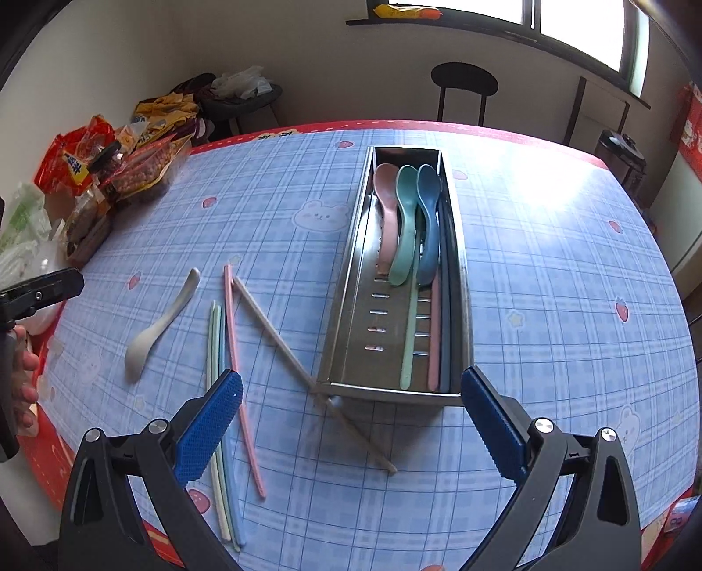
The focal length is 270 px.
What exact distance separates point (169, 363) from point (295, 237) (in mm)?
190

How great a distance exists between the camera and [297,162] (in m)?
0.372

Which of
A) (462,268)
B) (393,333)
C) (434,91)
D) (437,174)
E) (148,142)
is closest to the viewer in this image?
(462,268)

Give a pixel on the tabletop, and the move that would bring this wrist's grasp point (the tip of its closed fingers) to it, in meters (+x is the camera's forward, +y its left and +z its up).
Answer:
(548, 272), offset (0.095, -0.205, 0.056)

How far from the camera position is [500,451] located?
0.066m

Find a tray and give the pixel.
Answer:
(351, 281)

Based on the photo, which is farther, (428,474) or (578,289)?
(578,289)

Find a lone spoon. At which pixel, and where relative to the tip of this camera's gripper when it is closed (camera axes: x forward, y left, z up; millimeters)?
[158, 330], offset (104, 204, -4)

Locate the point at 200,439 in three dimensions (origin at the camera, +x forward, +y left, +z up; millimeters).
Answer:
(71, 50, -49)

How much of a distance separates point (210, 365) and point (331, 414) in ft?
0.382

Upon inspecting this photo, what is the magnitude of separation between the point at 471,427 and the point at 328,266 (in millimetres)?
190

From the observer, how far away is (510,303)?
214 millimetres

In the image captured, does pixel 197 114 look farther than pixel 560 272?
Yes

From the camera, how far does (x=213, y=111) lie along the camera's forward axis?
2.415 feet

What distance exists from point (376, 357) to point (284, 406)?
0.268 ft

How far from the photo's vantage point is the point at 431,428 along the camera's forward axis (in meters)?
0.171

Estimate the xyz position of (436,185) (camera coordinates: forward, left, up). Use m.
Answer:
(0.277, -0.099, 0.120)

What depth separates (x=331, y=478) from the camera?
0.524 feet

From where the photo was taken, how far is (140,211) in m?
0.388

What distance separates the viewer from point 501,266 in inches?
9.24
